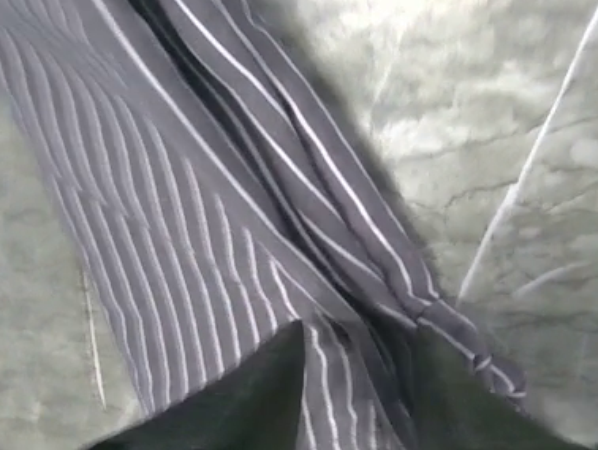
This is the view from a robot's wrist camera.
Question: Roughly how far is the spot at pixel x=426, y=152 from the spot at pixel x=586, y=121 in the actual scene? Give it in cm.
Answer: 3.8 cm

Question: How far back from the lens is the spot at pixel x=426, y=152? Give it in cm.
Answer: 15.2 cm

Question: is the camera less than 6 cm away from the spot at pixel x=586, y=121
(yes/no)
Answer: No

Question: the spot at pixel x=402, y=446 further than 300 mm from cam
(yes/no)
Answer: No

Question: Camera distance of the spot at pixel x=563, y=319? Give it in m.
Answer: 0.147 m

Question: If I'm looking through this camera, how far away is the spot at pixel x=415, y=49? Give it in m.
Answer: 0.148 m

